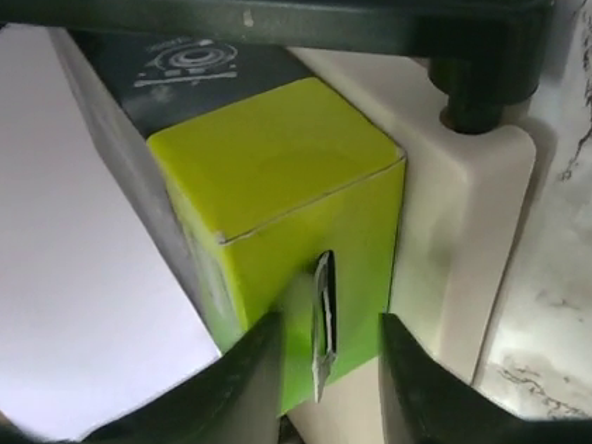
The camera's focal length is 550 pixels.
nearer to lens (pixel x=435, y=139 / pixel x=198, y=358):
Pixel x=435, y=139.
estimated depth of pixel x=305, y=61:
0.169 m.
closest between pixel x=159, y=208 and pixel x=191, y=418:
Pixel x=191, y=418.
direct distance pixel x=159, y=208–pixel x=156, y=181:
0.020 m.
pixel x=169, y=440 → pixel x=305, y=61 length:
0.126 m.
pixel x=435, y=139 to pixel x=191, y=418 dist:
0.087 m.
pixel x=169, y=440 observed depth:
0.069 m.
